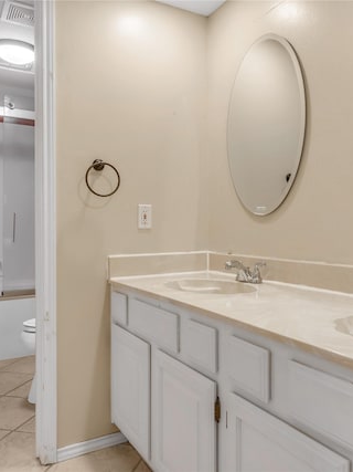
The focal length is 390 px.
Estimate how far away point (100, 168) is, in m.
1.785
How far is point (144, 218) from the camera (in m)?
1.925
